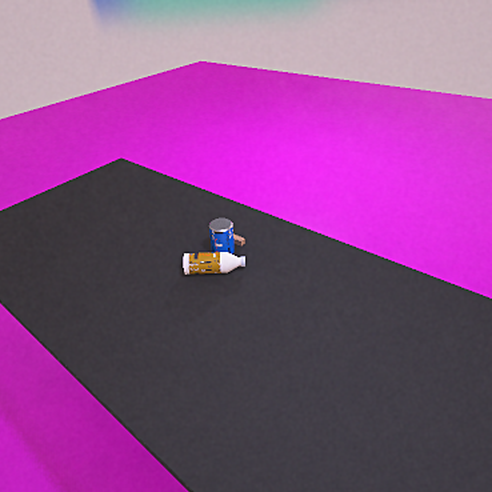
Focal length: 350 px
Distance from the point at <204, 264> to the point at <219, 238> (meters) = 0.10
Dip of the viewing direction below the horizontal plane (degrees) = 38
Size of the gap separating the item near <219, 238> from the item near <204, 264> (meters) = 0.02
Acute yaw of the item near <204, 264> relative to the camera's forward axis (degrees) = 90
